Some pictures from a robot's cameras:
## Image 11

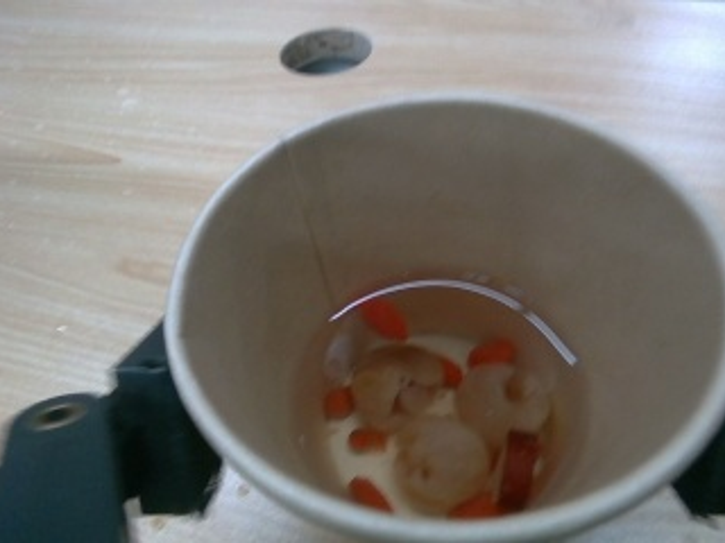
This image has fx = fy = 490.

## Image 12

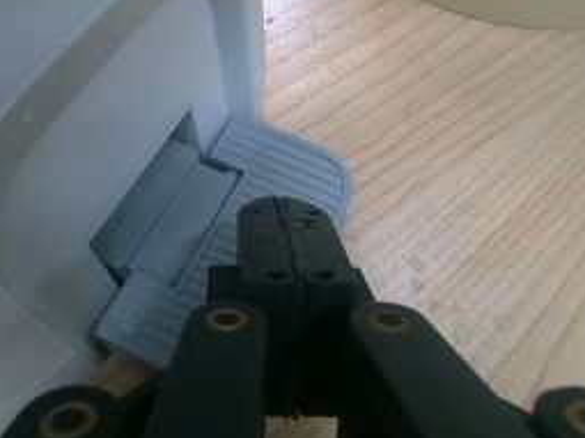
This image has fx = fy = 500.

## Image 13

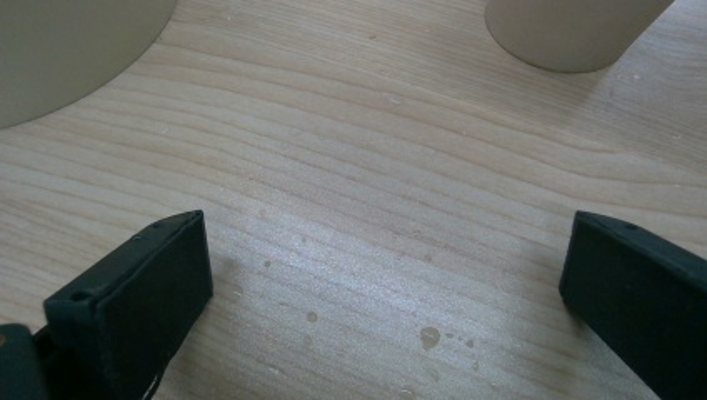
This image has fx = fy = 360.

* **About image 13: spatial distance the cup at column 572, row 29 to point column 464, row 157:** 5.5 cm
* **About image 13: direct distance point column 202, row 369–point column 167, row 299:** 3.2 cm
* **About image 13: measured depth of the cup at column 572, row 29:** 11.6 cm
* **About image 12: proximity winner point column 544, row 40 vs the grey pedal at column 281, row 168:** the grey pedal at column 281, row 168
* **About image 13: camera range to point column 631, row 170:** 11.3 cm
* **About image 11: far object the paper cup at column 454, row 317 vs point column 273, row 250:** the paper cup at column 454, row 317
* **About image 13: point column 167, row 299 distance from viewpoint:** 6.7 cm
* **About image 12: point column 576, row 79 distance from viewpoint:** 15.5 cm
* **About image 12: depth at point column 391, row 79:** 15.7 cm
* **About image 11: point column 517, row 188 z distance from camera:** 9.8 cm
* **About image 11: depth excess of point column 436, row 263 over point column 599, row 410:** 3.5 cm
